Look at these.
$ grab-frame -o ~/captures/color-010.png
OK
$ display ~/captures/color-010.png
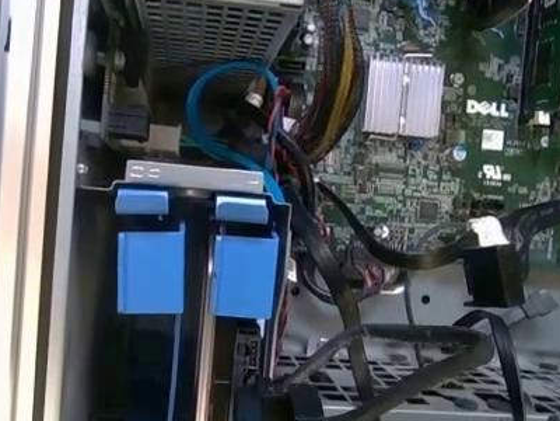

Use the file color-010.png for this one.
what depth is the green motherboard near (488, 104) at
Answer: 338 mm.
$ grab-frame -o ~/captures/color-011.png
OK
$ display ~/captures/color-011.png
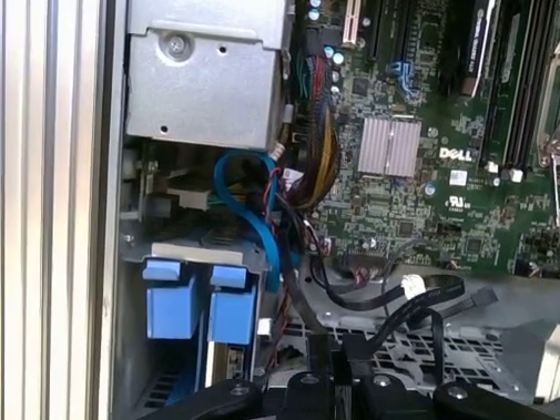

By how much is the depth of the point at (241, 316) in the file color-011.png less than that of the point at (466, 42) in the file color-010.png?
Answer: 116 mm.
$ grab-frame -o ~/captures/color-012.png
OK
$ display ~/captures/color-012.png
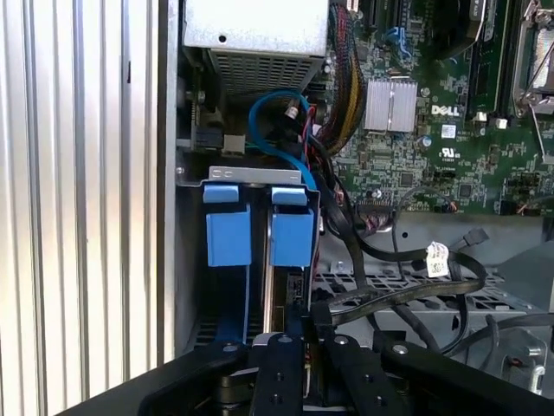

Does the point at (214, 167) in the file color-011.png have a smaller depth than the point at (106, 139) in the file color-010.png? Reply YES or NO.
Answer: NO.
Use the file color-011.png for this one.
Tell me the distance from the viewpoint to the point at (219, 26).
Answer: 187 mm.
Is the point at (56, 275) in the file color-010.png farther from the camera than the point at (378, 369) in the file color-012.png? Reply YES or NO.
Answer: YES.
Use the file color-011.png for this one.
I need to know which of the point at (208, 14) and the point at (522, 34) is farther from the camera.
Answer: The point at (522, 34).
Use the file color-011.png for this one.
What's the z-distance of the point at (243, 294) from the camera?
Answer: 217 mm.
